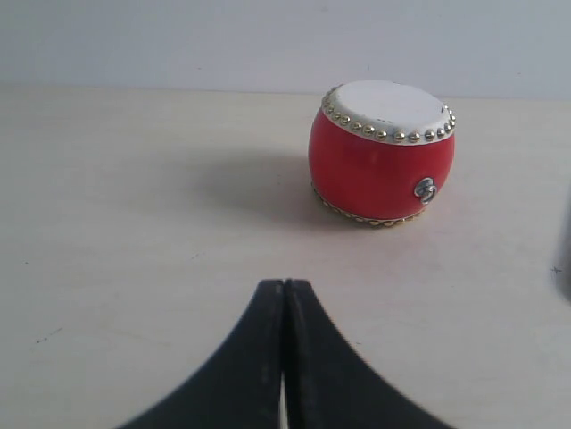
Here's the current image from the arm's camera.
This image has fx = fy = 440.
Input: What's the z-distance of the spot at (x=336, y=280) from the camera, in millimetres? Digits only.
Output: 362
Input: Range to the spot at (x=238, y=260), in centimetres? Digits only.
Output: 37.2
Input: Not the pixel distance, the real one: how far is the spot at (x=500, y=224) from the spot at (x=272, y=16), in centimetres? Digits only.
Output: 39.1
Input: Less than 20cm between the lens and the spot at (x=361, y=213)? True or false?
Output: False
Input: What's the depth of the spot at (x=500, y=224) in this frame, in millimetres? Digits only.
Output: 442
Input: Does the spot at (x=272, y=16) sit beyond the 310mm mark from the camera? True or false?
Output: True
